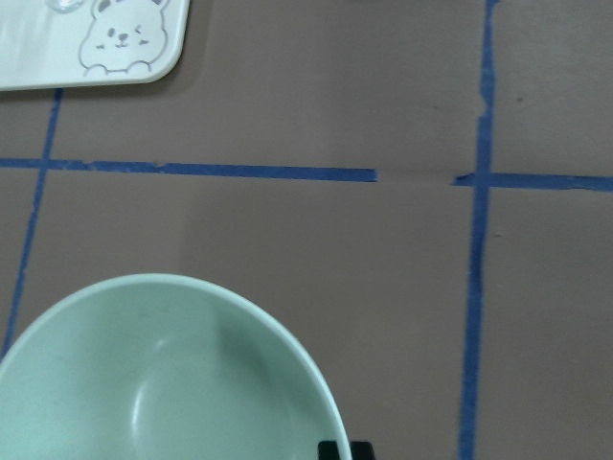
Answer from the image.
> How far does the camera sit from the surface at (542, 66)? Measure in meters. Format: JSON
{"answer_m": 0.305}
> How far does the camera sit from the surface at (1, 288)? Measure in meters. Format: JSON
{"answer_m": 0.422}
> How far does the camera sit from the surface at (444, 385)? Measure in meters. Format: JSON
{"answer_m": 0.289}
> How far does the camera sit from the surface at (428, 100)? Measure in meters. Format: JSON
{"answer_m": 0.326}
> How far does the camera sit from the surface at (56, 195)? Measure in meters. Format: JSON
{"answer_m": 0.420}
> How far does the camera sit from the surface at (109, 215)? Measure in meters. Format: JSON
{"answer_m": 0.397}
